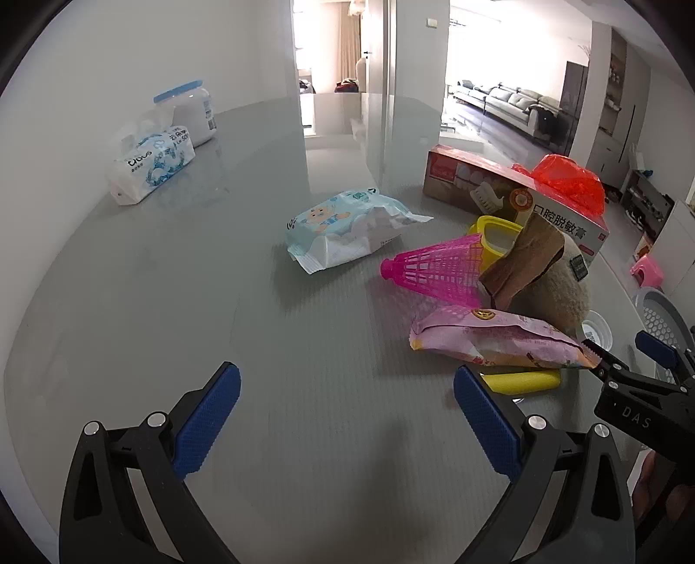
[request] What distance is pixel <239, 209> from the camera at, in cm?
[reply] 26.7
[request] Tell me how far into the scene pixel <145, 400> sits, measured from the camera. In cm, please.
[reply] 13.0
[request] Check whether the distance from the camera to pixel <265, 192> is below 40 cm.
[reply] Yes.
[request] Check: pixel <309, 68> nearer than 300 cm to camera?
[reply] No.
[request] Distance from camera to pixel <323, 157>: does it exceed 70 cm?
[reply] No.
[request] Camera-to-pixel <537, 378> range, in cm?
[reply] 12.5
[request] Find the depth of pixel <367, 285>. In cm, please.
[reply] 19.3
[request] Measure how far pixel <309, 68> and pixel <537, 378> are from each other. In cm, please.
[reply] 592.2
